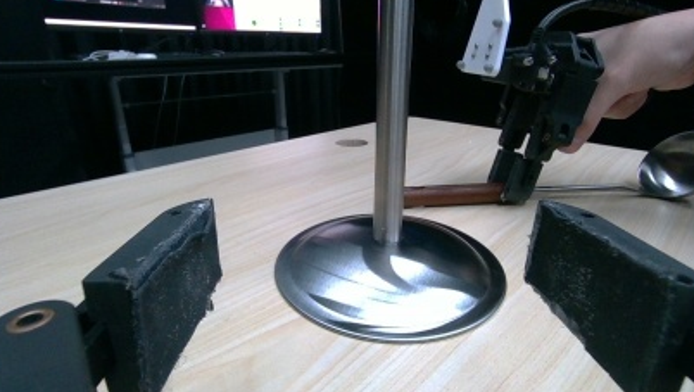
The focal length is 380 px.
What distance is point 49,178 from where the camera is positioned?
1.131 m

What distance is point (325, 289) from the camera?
22.2cm

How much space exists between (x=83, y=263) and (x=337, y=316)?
0.185 m

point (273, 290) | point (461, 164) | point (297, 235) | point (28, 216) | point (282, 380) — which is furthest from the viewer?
point (461, 164)

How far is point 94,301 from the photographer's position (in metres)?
0.060

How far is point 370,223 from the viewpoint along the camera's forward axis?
0.964 ft

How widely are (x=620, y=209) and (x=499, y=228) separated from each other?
0.429 feet

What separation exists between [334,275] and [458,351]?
85 millimetres

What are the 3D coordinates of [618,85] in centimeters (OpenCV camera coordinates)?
(21.4, -8.7, 29.7)

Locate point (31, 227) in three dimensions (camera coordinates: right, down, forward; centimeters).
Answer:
(-25.9, 2.6, 29.9)

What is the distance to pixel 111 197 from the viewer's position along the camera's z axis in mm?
361

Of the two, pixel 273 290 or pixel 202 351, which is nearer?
pixel 202 351

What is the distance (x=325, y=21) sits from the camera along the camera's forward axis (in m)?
1.200

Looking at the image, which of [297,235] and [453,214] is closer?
[297,235]

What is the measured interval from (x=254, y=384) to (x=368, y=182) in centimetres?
26.9

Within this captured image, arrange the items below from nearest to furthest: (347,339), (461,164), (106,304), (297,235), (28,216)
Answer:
(106,304), (347,339), (297,235), (28,216), (461,164)

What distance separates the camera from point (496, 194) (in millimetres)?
346

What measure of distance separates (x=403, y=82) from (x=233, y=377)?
0.179m

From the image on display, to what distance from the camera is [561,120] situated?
28.6 centimetres

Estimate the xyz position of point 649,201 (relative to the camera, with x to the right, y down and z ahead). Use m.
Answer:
(0.287, 0.005, 0.357)

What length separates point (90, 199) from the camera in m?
0.357

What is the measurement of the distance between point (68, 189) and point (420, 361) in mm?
394

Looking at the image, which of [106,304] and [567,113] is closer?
[106,304]
